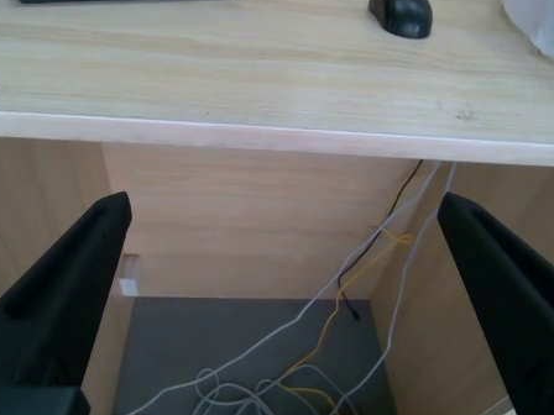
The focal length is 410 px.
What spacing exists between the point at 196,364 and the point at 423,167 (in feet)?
2.490

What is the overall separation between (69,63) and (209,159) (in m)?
0.567

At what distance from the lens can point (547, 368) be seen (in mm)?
85

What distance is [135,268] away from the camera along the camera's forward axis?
3.487 ft

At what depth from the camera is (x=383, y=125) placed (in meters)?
0.290

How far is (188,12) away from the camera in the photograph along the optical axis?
0.379 metres

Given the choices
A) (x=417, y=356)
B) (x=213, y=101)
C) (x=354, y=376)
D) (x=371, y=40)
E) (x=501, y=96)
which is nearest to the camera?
(x=213, y=101)

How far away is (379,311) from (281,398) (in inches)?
14.88

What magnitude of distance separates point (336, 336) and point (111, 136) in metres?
1.049

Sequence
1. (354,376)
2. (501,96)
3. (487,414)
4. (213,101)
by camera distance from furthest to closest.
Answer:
(354,376) → (487,414) → (501,96) → (213,101)

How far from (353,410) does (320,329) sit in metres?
0.230

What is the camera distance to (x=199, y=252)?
106.6cm

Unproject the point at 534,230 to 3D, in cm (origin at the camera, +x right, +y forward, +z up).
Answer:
(40.3, 65.5, -3.7)

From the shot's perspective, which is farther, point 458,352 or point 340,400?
point 340,400

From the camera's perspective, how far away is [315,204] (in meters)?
0.980

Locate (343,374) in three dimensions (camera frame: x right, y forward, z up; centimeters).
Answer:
(18.0, 111.3, -46.3)

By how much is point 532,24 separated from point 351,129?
0.268m

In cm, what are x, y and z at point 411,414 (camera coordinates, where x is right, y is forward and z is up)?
(33.2, 100.7, -51.6)

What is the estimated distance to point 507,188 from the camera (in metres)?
0.718

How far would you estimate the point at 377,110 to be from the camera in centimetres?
30.2

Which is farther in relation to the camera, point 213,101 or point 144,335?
point 144,335

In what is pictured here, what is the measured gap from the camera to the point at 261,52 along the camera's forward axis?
33.8cm
